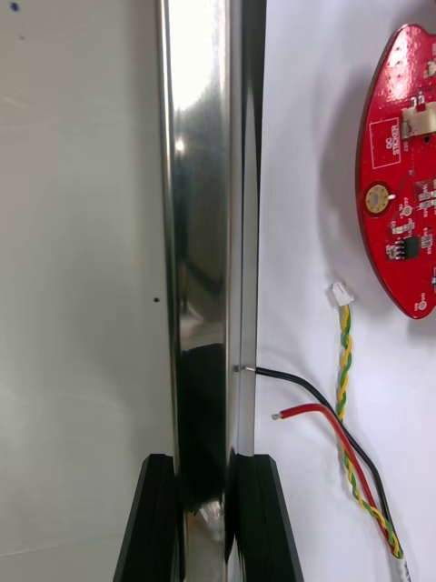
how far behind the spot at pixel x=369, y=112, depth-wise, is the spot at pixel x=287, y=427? 3.2 cm
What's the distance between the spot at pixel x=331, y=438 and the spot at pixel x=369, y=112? 10.3 cm
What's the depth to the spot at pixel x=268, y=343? 11.2 cm
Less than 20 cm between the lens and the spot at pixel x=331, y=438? Yes
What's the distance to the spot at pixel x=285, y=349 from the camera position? 11.3 cm
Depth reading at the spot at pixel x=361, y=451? 12.8 cm
